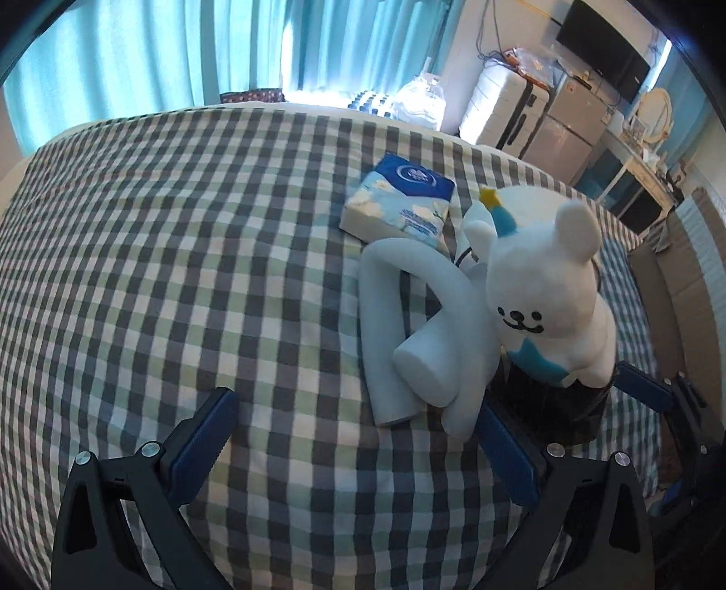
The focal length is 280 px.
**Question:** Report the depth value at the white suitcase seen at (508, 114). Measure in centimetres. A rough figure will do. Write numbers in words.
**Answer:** Ninety-four centimetres

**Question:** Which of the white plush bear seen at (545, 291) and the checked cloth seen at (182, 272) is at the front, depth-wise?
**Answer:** The white plush bear

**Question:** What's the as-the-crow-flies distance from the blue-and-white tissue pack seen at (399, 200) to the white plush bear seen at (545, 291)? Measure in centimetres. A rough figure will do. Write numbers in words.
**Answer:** Ten centimetres

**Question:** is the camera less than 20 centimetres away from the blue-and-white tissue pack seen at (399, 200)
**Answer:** Yes

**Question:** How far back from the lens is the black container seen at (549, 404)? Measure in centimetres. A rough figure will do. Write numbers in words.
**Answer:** Ten centimetres

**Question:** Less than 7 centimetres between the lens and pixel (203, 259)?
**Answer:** No

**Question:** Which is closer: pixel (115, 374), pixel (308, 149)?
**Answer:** Pixel (115, 374)

